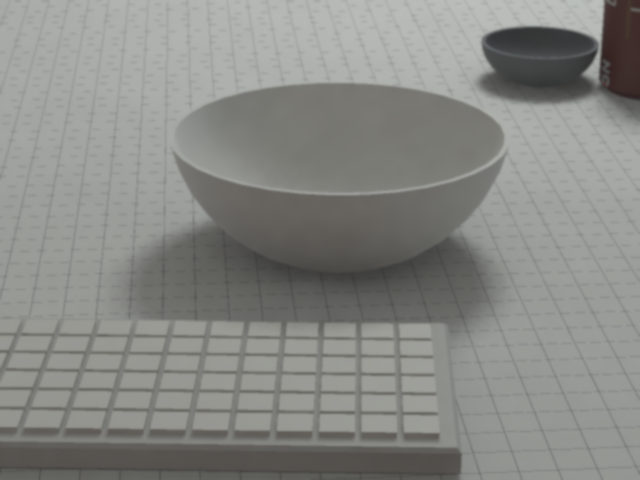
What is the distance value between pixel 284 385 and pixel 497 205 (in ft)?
0.99

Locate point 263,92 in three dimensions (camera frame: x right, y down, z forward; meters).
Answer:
(-0.035, -0.092, 1.030)

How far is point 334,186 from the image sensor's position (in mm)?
1031

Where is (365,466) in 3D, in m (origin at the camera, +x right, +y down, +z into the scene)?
(0.020, 0.101, 0.736)

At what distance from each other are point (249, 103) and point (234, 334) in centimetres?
23.6

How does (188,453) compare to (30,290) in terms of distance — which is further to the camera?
(30,290)

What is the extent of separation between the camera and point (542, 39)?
4.283 ft

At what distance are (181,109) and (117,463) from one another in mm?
510

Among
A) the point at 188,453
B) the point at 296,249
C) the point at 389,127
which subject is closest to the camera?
the point at 188,453

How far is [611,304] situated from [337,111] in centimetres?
23.5

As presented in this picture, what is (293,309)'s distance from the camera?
2.941 feet

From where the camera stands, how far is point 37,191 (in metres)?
1.06

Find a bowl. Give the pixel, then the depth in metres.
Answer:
(539, 47), 1.305 metres

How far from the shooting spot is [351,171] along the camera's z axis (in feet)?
3.40

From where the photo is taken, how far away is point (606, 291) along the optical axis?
36.17 inches

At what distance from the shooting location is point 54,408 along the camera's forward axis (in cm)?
76.1

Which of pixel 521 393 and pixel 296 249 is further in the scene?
pixel 296 249

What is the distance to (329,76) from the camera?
1284 mm
